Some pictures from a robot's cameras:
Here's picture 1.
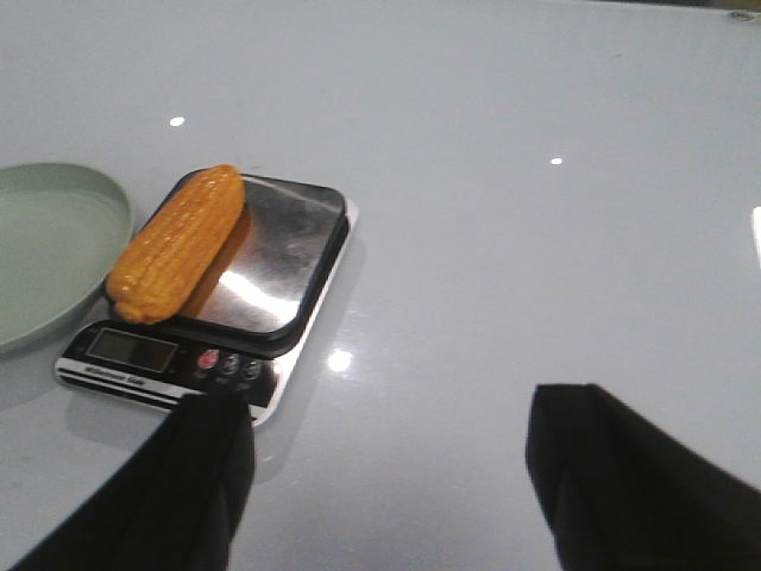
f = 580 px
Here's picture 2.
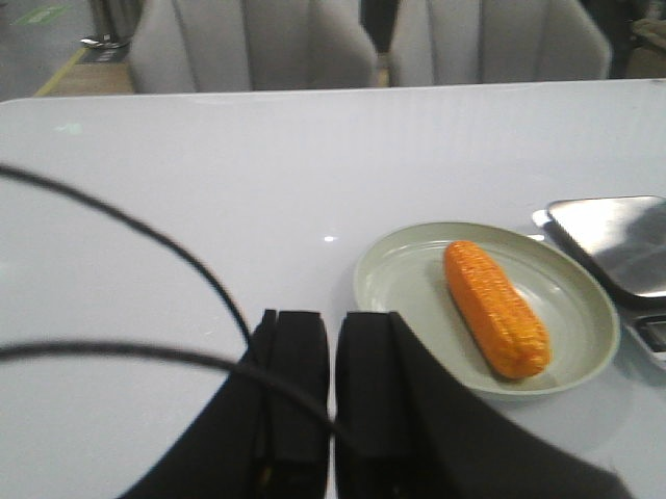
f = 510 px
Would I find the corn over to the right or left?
right
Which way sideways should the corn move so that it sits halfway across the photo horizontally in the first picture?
right
